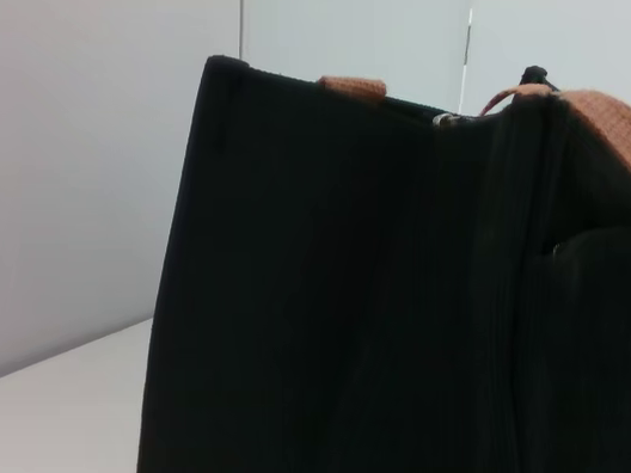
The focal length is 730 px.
| point (x=17, y=256) / point (x=495, y=44) distance (centimeters) | 61.2 |
| point (x=182, y=62) / point (x=117, y=415) distance (centimeters) | 24.9 |
| point (x=110, y=356) / point (x=56, y=79) distance (centimeters) | 19.0 |
| farther one between point (x=17, y=256) and point (x=508, y=5) | point (x=508, y=5) |
| sensor-to-point (x=56, y=79) distance (centimeters) | 44.6 |
| point (x=117, y=415) camera depth (centimeters) | 43.8 |
| point (x=182, y=62) depth estimate (centimeters) | 52.6 |
